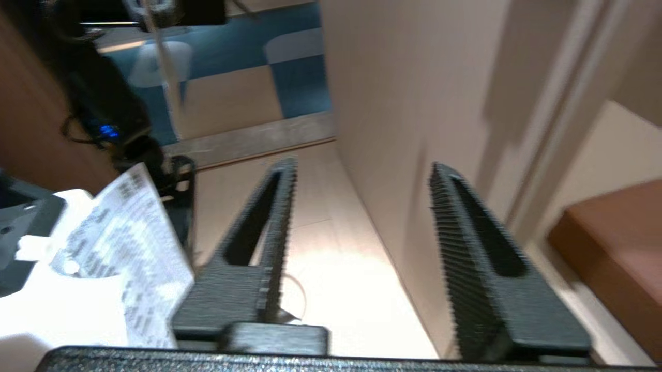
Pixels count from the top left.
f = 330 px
The difference in camera distance, the point at (403, 245) minus the point at (487, 57), is 0.51 metres.
Of the point at (419, 318) and the point at (341, 181), the one in front from the camera's view is the point at (419, 318).
In this image, the depth of the point at (263, 161) is roughly 1.46 metres.
The depth of the point at (268, 44) is 2.36 metres.
